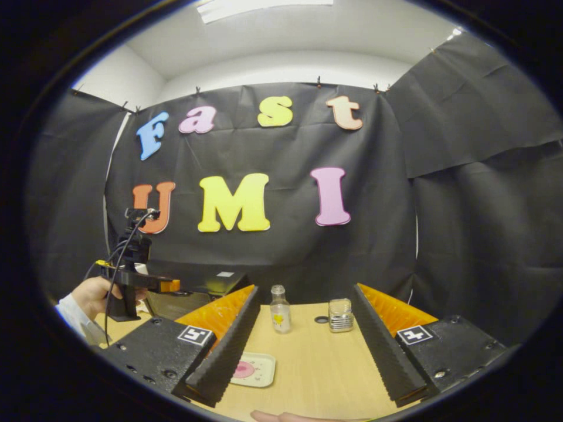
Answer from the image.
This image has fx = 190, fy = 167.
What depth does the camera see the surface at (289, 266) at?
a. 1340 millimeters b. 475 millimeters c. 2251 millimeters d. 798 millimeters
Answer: d
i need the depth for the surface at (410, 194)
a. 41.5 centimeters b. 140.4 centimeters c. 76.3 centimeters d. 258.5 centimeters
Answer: c
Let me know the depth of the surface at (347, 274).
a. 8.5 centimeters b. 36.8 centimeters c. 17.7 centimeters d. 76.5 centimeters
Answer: d
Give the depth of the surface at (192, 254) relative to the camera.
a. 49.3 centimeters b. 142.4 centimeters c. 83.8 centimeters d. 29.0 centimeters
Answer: c
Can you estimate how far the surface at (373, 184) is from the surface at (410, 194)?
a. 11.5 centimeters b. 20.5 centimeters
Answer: b
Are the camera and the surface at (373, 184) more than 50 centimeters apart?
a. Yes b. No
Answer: a
